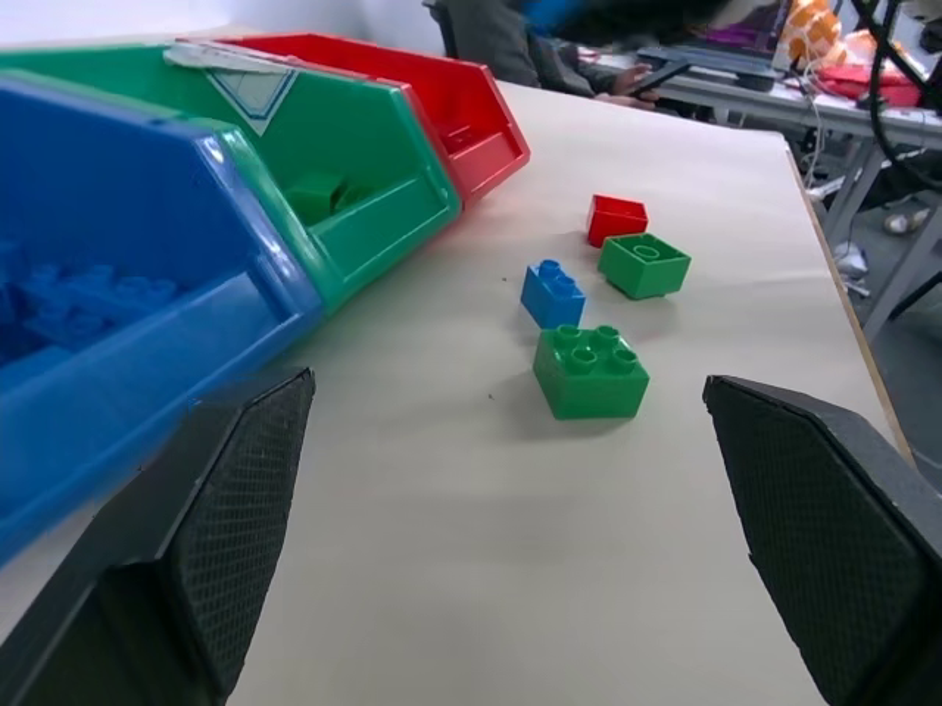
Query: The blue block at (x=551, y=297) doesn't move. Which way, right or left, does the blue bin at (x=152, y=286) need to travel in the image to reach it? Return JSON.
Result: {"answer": "right"}
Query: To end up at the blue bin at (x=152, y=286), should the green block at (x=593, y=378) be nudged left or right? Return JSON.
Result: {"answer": "left"}
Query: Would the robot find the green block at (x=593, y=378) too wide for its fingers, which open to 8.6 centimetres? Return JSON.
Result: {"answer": false}
